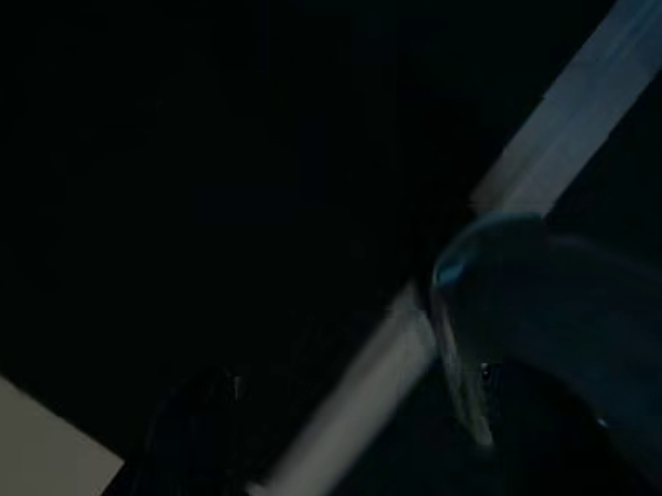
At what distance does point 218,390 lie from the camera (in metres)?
0.100

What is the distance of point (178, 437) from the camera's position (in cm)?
8.7

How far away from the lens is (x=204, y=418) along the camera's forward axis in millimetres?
92

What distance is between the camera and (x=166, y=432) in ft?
0.288

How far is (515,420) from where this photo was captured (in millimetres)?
98
